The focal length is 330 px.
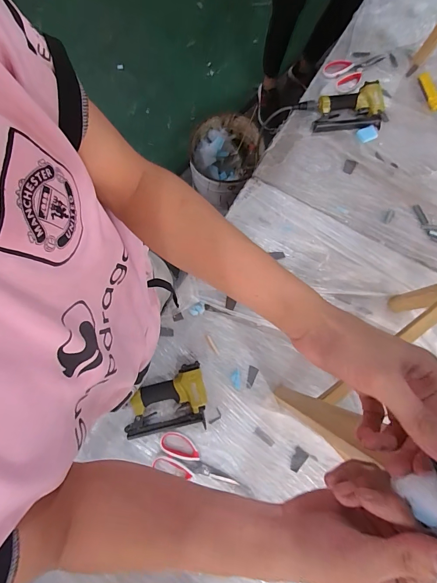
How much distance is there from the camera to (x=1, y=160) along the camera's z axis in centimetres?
16.7

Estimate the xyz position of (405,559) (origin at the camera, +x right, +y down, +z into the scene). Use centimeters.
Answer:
(10.9, 15.6, 22.0)

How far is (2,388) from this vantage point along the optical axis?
191 mm

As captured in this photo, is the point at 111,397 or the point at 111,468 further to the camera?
the point at 111,397

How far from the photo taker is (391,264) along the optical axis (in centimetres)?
86.0

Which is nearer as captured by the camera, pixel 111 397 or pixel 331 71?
pixel 111 397

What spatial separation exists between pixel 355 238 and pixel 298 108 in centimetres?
40.5

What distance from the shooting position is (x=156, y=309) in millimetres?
580

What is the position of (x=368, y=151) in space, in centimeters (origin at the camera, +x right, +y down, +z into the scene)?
(40.4, -38.3, 90.9)

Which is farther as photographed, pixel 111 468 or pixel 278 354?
pixel 278 354

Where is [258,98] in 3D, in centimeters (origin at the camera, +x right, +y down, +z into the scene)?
(19.5, -95.5, 158.8)

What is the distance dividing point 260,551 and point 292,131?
3.067ft

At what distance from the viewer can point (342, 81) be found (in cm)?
96.6

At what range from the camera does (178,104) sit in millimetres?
1716

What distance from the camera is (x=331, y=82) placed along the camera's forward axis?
3.178ft

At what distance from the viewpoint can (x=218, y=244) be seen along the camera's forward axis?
0.309 metres

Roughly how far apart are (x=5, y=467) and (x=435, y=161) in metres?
1.106

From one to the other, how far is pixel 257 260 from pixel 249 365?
0.554 meters

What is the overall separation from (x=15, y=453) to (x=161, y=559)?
0.580 ft

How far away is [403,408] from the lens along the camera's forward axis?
8.83 inches

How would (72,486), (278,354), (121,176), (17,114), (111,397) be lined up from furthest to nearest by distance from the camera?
(278,354) → (111,397) → (72,486) → (121,176) → (17,114)

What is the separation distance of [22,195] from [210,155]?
1.203 meters

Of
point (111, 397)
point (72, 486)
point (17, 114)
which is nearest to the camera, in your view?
point (17, 114)
